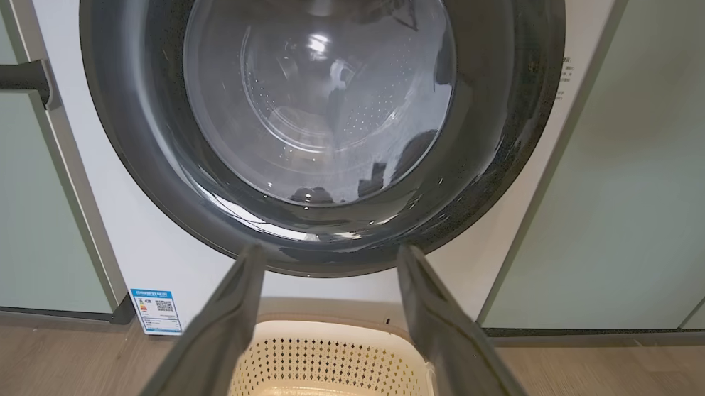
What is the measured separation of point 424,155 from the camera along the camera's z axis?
0.42 m

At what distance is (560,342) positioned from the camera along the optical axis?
0.73 meters

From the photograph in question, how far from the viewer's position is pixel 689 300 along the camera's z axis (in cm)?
63.6

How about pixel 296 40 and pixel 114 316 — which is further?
pixel 114 316

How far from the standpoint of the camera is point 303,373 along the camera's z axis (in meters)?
0.58

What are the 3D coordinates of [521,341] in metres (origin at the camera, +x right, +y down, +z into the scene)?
(0.346, 0.294, 0.718)

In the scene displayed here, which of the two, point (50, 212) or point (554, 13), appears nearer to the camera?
point (554, 13)

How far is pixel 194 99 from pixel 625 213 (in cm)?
60.6

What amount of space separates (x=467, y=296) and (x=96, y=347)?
0.70 meters

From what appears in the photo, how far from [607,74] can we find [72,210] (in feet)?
2.30

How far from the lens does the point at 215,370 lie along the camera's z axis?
6.7cm

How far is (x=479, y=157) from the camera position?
1.336 feet

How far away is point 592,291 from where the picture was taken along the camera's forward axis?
23.68 inches

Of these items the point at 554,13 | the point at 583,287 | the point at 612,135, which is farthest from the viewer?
the point at 583,287

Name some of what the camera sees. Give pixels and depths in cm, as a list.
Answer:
- door (128, 136): 37.7 cm

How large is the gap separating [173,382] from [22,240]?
63.5cm

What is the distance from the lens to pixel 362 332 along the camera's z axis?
21.16 inches

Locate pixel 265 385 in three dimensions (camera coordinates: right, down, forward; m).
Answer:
(-0.147, 0.317, 0.571)
